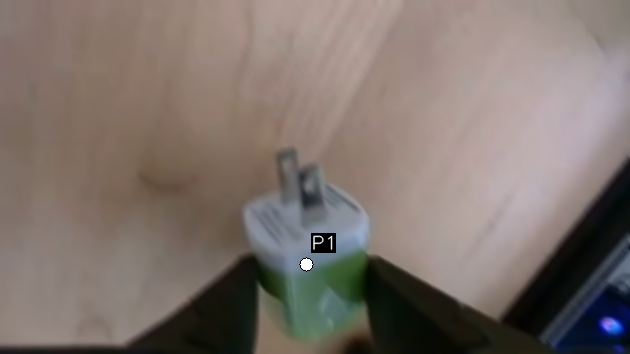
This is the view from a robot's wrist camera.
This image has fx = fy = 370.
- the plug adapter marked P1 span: 50 millimetres
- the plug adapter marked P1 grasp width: 29 millimetres
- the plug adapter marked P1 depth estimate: 88 millimetres
